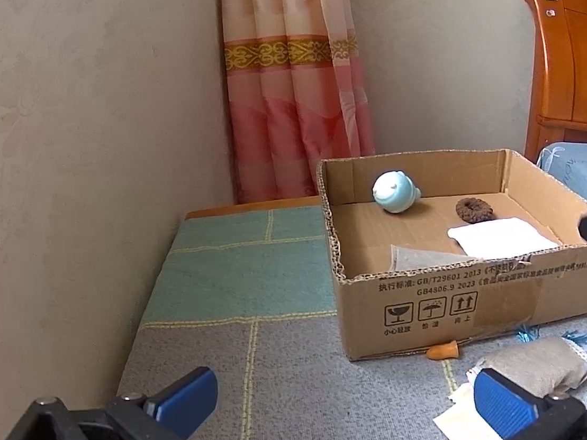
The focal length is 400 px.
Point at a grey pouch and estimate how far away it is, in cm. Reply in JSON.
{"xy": [545, 365], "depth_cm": 24.7}
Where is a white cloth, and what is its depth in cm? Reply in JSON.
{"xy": [502, 239], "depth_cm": 35.9}
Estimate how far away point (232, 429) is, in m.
0.247
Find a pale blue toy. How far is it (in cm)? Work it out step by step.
Position in the image: (396, 193)
Endpoints: (380, 175), (408, 207)
Span in the image = sqrt((408 - 380)^2 + (207 - 175)^2) = 43 px
Real span: about 4.7 cm
Depth = focal length * real span / span in the image = 400 * 4.7 / 43 = 43.7 cm
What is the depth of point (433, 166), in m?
0.467
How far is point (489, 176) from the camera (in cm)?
48.3
